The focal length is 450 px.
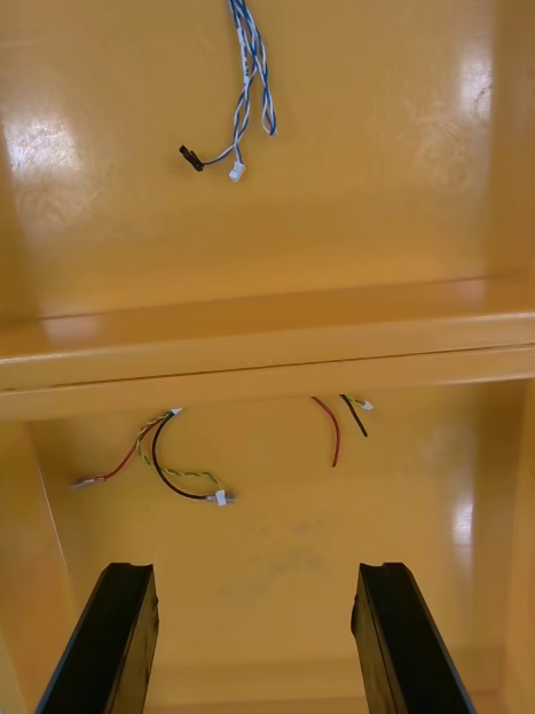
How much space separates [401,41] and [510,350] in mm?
155

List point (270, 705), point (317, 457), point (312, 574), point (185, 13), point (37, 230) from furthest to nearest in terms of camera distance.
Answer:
point (270, 705) → point (312, 574) → point (317, 457) → point (37, 230) → point (185, 13)

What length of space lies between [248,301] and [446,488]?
0.172m

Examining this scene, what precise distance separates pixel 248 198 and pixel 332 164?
0.047 m

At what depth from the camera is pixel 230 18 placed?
0.212m

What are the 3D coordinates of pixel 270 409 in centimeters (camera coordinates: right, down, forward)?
(0.2, 3.1, 27.0)

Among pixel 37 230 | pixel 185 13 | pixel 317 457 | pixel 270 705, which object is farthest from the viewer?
pixel 270 705

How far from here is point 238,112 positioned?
8.77 inches

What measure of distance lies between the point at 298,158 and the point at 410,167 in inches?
2.28

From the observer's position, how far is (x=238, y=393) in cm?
19.9

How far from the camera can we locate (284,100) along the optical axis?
222 mm

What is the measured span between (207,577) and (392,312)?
0.719 feet

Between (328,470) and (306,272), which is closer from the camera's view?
(306,272)

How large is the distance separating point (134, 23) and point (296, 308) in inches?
6.16

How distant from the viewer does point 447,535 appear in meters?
0.297

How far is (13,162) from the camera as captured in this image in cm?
22.9

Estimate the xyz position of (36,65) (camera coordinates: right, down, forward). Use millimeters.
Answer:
(-113, -143, 216)

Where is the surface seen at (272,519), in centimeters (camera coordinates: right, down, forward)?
(0.3, 10.5, 29.2)

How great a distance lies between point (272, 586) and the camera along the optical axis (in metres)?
0.307

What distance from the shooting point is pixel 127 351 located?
19.4cm

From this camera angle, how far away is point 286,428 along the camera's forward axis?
274mm

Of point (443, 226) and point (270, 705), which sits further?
point (270, 705)

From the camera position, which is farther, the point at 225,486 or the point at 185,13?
the point at 225,486
